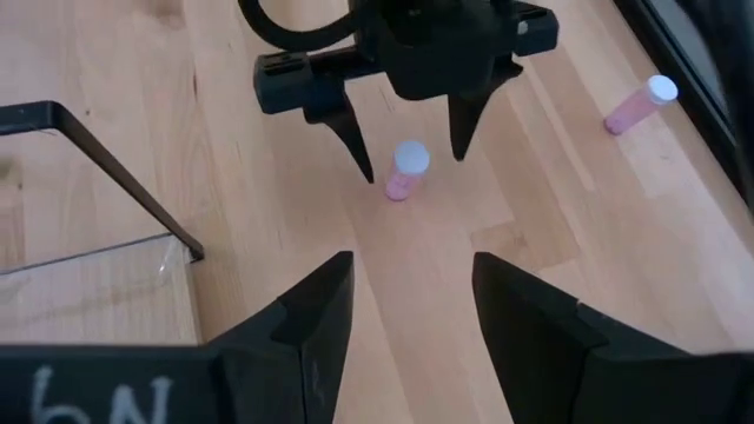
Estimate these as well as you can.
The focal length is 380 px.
Prompt: If the robot pushed the pink bottle at (657, 93) sideways toward the white cap at (412, 154), would it push to the left or right, as seen by the camera?
A. right
B. left
Response: B. left

Prompt: Which appears later when sweeping across the photo from right to left, the pink bottle at (657, 93) or the white cap at (412, 154)?
A. the white cap
B. the pink bottle
Response: A. the white cap

